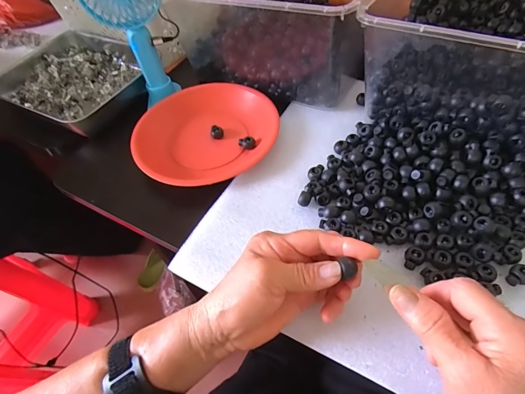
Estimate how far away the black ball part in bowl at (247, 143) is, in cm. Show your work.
Endpoints: (238, 143), (256, 143)
Physical size ≈ 2.5 cm
Size in the image = 256 − 238 = 18 px
Focal length ≈ 330 px
Depth = focal length × physical size / size in the image = 330 × 2.5 / 18 = 45.8 cm
